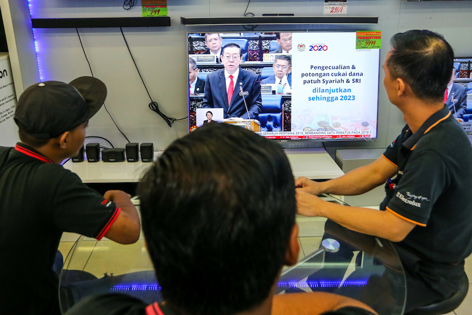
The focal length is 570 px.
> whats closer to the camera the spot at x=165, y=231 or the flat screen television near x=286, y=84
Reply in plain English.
That would be the spot at x=165, y=231.
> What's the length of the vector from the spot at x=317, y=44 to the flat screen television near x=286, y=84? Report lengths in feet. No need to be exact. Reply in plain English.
approx 1 foot
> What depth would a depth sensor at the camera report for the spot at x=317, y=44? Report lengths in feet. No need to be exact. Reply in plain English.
Around 12 feet.
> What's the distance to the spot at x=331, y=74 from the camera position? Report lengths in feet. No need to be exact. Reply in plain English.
12 feet or so.
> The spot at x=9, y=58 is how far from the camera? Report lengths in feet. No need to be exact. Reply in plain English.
Depth: 11 feet.
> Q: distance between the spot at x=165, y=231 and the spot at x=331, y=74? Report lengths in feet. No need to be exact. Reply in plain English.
Close to 8 feet.
